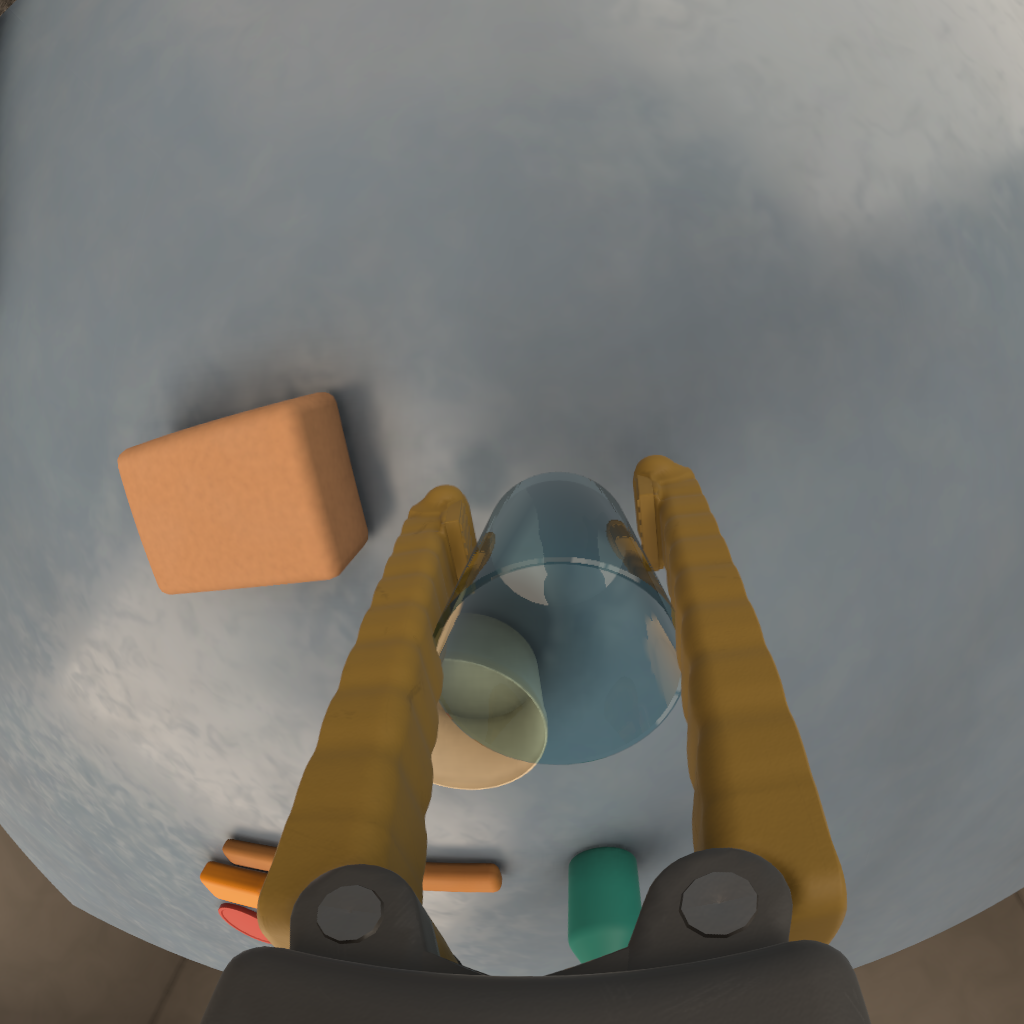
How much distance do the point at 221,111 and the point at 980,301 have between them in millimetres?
480

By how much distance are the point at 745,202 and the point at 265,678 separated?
42.8 centimetres

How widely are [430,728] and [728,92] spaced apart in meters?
0.316

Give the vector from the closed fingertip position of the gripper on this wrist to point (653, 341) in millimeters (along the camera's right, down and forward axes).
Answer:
(52, -88, 14)

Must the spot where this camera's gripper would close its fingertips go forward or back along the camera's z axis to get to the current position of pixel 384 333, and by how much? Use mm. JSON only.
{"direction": "forward", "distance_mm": 22}

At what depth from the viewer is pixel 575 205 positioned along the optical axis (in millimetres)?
227

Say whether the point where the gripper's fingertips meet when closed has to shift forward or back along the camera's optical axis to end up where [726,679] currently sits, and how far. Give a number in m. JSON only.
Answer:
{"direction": "back", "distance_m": 0.145}

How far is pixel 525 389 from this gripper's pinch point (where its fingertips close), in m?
0.071

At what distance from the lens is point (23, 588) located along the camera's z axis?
0.345 m

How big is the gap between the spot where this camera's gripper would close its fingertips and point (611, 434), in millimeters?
61

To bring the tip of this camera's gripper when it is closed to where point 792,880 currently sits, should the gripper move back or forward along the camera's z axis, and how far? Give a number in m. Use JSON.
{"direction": "back", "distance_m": 0.185}

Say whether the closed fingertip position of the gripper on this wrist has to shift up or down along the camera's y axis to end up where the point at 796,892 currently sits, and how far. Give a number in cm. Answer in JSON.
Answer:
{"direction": "down", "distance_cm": 4.6}

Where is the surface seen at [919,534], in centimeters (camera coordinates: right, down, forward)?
(26.4, 1.5, 26.6)

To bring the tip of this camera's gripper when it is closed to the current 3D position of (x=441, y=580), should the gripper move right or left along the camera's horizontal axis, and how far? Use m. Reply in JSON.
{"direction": "left", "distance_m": 0.043}

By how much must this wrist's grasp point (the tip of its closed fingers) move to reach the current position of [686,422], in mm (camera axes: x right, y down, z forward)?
(72, -49, 26)

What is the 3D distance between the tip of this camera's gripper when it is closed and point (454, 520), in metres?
0.053

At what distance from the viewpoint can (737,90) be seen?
0.195 meters

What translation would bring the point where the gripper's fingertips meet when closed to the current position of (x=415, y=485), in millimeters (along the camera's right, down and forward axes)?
(-71, -16, 48)

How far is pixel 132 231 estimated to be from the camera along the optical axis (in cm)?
23.9

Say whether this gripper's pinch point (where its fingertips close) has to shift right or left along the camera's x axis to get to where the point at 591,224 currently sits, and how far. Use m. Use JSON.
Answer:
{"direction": "right", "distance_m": 0.021}
